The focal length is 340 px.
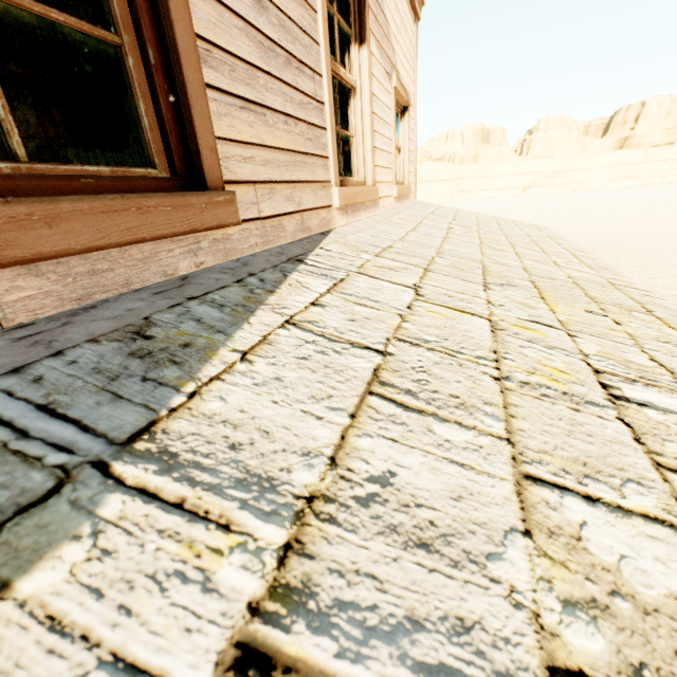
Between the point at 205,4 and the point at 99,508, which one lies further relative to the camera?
the point at 205,4

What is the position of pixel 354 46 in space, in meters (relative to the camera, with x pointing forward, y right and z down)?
(3.02, 0.15, -2.61)

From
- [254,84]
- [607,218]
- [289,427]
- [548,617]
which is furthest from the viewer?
[607,218]

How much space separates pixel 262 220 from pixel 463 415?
4.52 feet

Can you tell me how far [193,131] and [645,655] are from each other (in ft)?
5.44

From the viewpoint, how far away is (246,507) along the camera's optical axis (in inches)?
19.2

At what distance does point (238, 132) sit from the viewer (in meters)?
1.49

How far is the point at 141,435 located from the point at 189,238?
0.90m

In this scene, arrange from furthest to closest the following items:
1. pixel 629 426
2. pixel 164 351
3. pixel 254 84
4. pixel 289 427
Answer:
pixel 254 84
pixel 629 426
pixel 164 351
pixel 289 427

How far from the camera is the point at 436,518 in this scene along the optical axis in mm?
524

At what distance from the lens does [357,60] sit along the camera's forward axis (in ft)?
10.0

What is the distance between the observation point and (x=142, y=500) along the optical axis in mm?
469

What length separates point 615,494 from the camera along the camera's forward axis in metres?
0.63

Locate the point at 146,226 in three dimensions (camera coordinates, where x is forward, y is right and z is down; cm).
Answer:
(102, -58, -34)

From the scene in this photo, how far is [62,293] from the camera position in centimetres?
87

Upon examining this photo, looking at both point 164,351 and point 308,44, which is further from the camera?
point 308,44

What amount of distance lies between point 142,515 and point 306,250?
5.24ft

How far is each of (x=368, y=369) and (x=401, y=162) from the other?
5349 millimetres

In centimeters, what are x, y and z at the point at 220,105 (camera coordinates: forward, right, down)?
(137, -48, -94)

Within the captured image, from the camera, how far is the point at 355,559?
17.7 inches

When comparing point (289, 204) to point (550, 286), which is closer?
point (289, 204)

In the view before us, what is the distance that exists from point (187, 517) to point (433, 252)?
7.68 feet

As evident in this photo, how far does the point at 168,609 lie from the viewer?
369 millimetres
